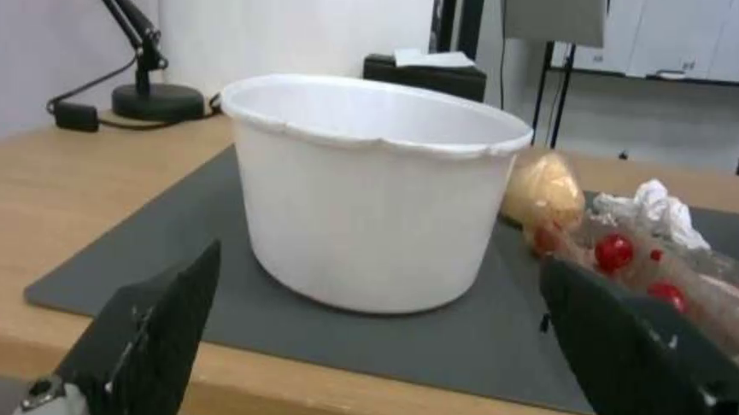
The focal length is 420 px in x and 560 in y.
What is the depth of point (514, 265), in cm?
36.1
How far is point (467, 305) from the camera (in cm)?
30.5
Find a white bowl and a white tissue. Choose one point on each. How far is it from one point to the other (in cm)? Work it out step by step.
White bowl: at (373, 181), depth ≈ 24.1 cm
White tissue: at (653, 207), depth ≈ 43.4 cm
Offset across the image ≈ 30.8 cm
Depth offset = 43.4 - 24.1 = 19.3 cm
Distance = √(offset across the image² + depth offset²) = √(30.8² + 19.3²) = 36.3 cm
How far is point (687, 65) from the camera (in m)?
2.46
